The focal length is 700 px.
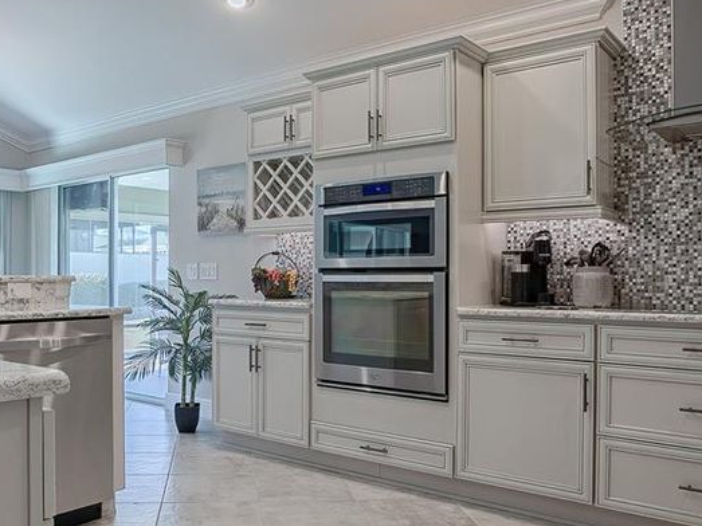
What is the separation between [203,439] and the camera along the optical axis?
4480mm

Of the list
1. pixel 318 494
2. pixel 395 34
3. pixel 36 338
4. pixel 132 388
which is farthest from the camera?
pixel 132 388

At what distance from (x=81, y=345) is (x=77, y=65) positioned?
3.28m

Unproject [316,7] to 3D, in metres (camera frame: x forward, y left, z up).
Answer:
(4.23, 0.22, 1.50)

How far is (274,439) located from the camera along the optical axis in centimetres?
399

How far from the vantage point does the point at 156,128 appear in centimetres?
576

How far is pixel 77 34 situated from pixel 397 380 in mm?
3429

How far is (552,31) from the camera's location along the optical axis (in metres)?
3.91

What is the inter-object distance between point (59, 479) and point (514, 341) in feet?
6.81

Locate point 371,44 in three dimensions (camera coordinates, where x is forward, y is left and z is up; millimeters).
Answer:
(4479, -104, 1341)

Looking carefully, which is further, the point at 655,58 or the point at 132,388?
the point at 132,388

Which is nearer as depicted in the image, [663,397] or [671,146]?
[663,397]

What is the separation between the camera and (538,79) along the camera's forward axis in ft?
11.7

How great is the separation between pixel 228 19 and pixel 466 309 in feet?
8.01

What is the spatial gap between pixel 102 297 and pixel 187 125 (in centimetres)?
180

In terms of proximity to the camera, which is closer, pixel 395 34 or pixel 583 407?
pixel 583 407

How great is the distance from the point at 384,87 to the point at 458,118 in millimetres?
452

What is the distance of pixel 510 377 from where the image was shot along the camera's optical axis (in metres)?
3.26

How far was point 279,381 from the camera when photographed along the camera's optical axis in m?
3.99

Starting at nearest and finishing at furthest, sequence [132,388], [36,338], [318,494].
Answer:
[36,338], [318,494], [132,388]

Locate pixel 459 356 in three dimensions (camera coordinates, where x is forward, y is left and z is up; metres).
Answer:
(3.41, -0.50, -0.45)

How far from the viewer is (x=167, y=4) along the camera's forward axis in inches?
175

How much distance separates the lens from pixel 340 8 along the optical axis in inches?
166
